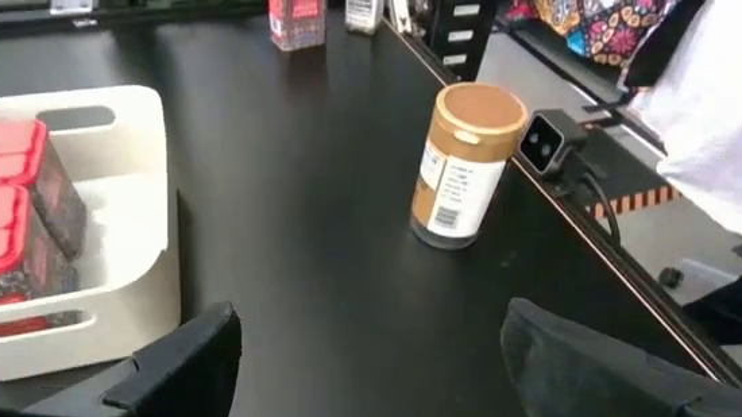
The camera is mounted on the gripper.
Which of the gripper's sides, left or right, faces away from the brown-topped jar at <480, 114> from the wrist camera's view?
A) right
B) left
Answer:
B
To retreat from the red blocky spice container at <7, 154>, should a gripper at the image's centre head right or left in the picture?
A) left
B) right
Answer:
B
